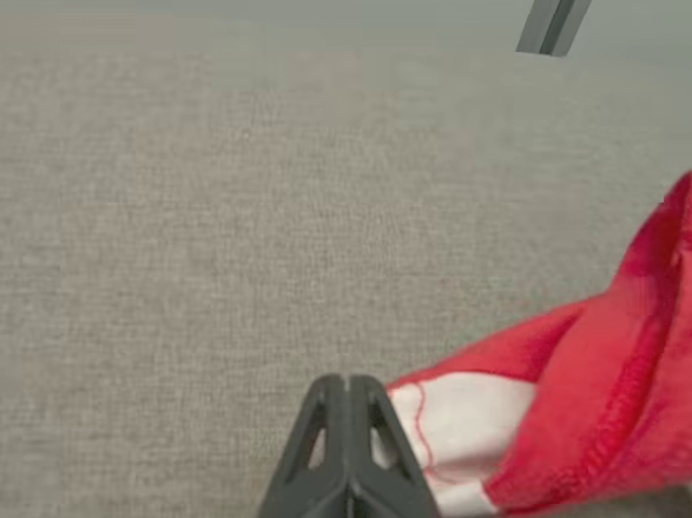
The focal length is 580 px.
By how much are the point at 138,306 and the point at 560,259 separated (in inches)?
5.29

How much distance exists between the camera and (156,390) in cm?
14.1

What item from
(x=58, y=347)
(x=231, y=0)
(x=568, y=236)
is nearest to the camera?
(x=58, y=347)

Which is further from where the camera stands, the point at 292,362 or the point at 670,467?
the point at 292,362

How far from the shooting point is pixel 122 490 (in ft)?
0.404

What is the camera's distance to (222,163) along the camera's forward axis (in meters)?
0.210

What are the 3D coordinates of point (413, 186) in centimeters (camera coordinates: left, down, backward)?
(-2.4, -2.5, -21.5)

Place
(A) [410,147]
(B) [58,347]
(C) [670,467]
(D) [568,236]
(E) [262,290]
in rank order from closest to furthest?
1. (C) [670,467]
2. (B) [58,347]
3. (E) [262,290]
4. (D) [568,236]
5. (A) [410,147]

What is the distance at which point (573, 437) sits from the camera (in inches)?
4.10

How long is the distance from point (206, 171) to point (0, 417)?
4.08 inches

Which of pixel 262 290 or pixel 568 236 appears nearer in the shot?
pixel 262 290

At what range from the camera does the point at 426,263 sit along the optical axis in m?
0.186

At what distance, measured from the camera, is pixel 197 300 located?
0.163m

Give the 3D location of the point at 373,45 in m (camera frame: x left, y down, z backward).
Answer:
(-0.014, -0.107, -0.306)

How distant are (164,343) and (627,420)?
0.110m

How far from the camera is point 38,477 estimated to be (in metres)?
0.123

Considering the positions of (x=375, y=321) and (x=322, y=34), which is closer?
(x=375, y=321)

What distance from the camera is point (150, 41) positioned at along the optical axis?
0.277 meters

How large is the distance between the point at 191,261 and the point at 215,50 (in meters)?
0.146

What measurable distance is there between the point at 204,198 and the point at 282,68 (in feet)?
0.346

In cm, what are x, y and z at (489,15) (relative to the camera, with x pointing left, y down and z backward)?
(-14.3, -24.2, -60.3)

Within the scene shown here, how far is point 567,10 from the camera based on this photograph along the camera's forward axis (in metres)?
0.614

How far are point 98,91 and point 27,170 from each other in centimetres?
5.7
